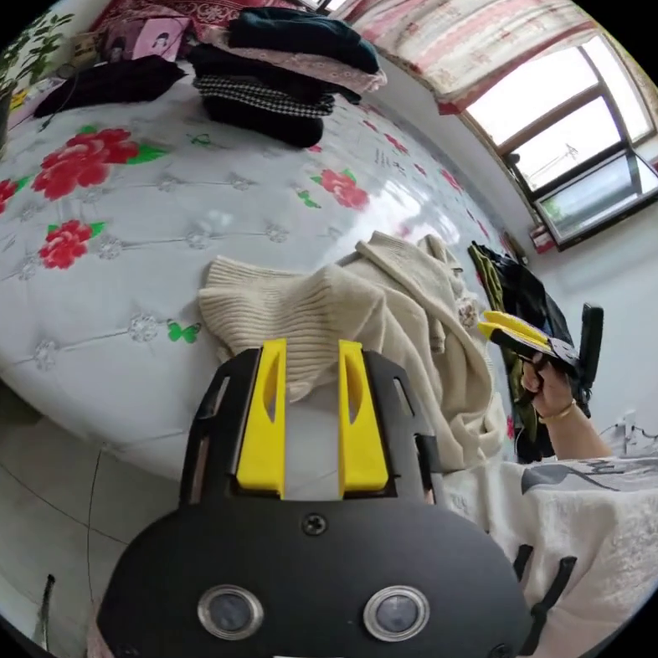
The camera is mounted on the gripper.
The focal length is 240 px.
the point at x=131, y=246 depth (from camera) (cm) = 24
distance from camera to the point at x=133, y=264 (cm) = 23
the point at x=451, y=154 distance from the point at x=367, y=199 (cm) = 159
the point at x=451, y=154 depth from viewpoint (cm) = 143
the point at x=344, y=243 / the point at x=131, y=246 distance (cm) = 37
